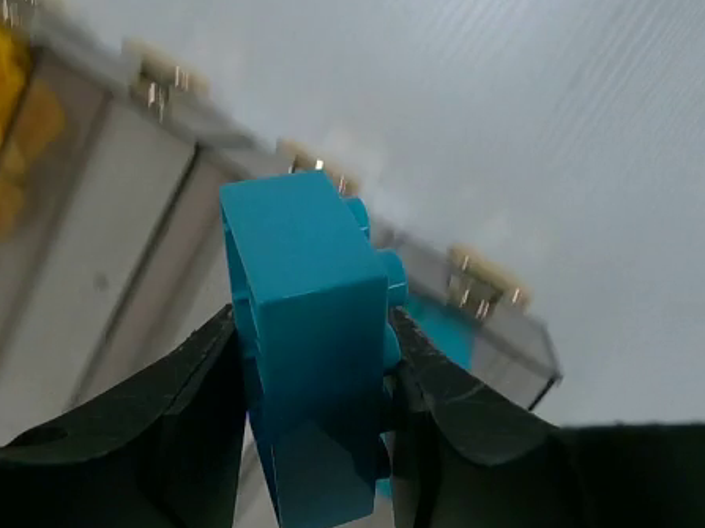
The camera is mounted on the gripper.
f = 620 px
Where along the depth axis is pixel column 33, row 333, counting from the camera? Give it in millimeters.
342
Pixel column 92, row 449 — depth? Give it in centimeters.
6.6
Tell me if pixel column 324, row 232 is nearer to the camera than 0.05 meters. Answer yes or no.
no
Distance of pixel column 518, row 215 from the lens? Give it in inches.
10.9
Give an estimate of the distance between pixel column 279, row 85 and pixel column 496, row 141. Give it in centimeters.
10.3
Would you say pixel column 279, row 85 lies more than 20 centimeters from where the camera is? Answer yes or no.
yes
